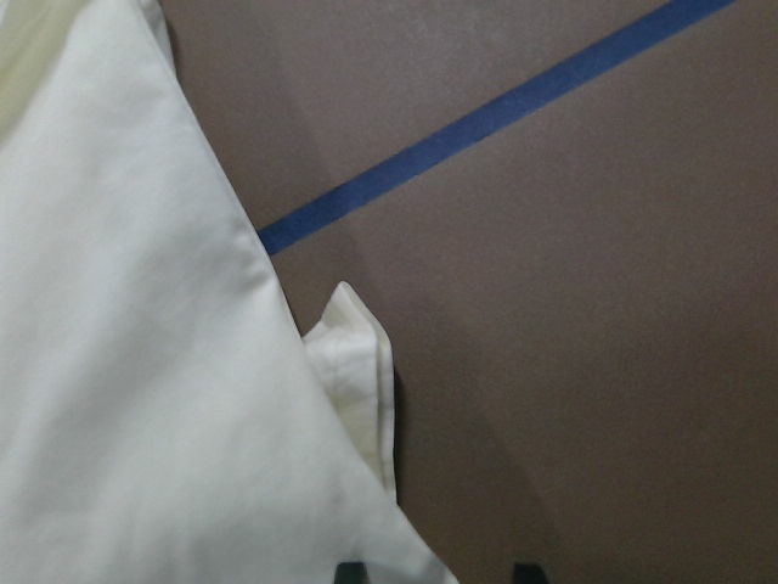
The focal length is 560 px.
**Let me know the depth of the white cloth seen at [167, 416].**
176 mm

